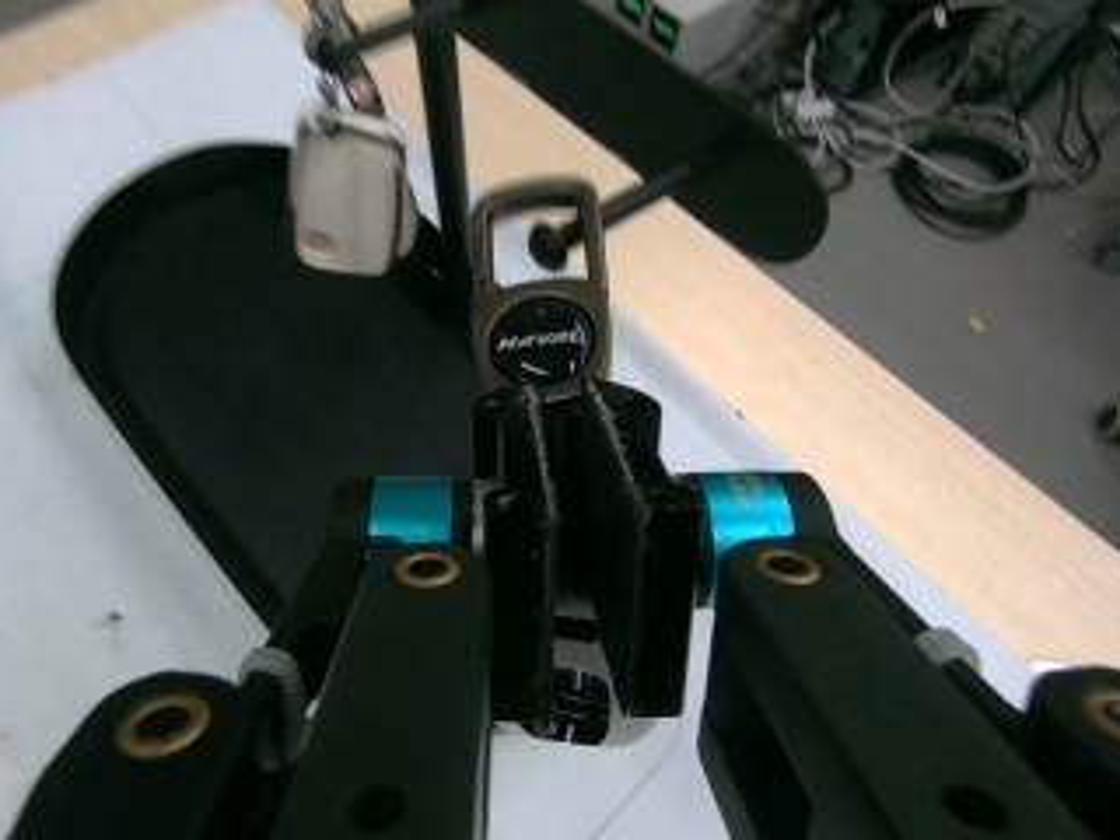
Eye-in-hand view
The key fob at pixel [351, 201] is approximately four centimetres in width.
